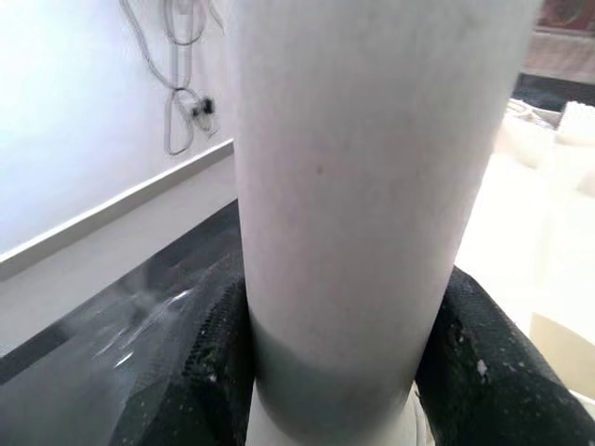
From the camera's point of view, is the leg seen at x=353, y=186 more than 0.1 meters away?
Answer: No
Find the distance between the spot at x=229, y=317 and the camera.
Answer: 6.8 centimeters
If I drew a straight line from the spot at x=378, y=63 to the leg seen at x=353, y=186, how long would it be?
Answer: 1.6 centimeters
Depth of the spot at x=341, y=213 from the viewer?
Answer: 5.2 centimeters
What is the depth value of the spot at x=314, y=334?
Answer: 6.1 centimeters
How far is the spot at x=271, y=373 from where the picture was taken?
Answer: 7.2 centimeters
